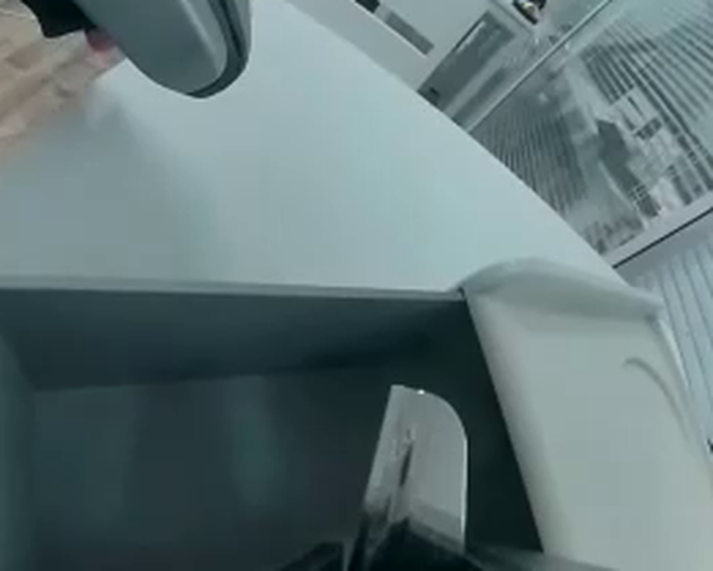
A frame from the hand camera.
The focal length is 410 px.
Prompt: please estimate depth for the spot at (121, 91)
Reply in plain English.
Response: About 17.5 cm from the camera.

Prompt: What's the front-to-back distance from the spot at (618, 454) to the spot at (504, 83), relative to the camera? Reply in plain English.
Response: I'd say 142.5 cm.

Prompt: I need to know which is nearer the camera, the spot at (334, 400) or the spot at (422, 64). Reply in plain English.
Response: The spot at (334, 400) is in front.

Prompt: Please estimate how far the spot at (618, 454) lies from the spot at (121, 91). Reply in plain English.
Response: Around 24.9 cm.

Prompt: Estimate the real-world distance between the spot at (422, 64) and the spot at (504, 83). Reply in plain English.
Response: It comes to 108.2 cm.

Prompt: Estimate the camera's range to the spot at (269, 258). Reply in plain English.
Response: Approximately 17.0 cm.

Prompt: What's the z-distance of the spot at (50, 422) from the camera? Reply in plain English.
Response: Roughly 9.8 cm from the viewpoint.

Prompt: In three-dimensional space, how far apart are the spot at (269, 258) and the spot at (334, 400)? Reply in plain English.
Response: It comes to 6.5 cm.

